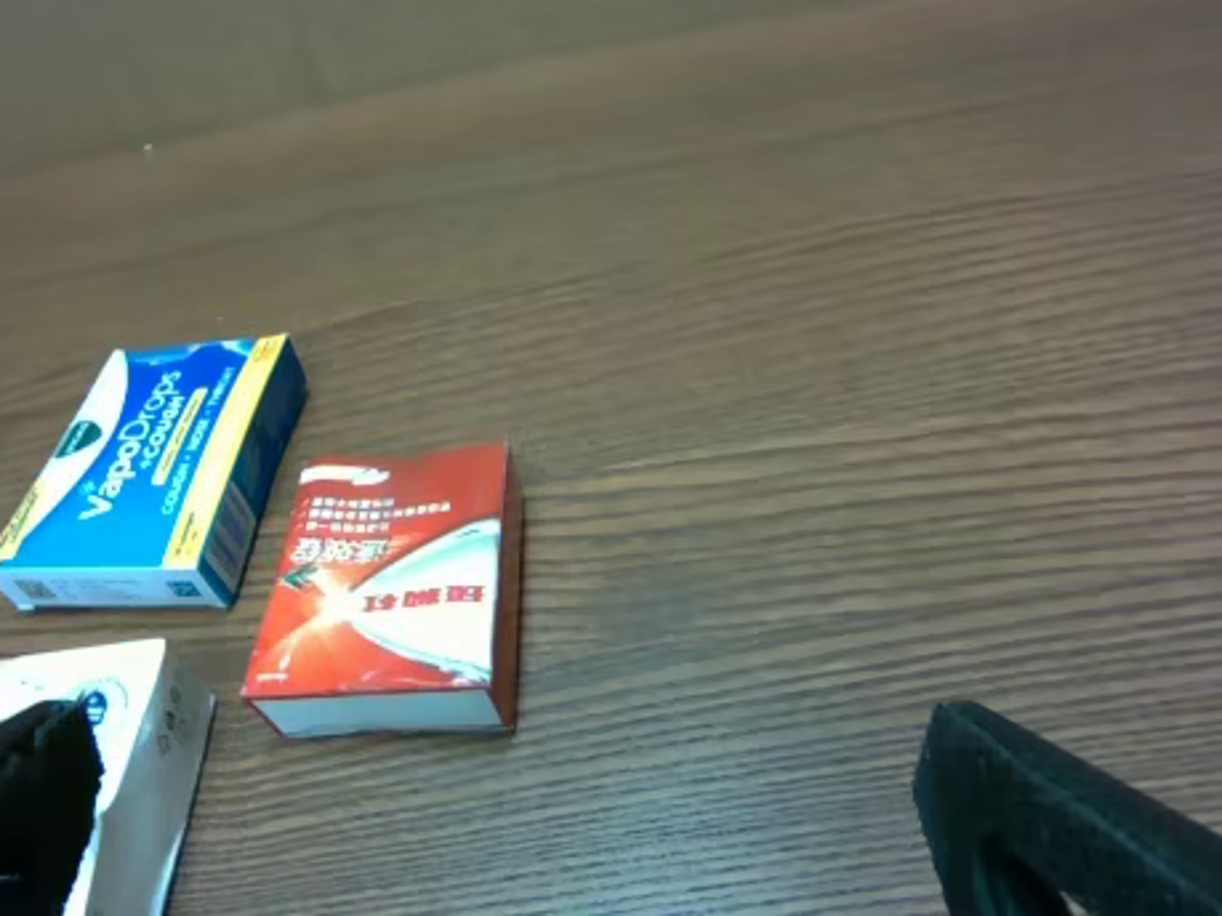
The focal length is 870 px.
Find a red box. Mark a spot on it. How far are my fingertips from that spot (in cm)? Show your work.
Where the fingertips would meet: pixel (493, 750), depth ≈ 9.5 cm
Red box: pixel (387, 648), depth ≈ 23.7 cm
Forward = object depth - fingertip depth = 23.7 - 9.5 = 14.2 cm
Right of the fingertips ≈ -2.9 cm
Down from the fingertips ≈ 2.4 cm
Straight-line distance = √(forward² + right² + down²) = √(14.2² + (-2.9)² + 2.4²) = 14.7 cm
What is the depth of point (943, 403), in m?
0.30
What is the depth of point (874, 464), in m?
0.28
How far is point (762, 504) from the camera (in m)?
0.28
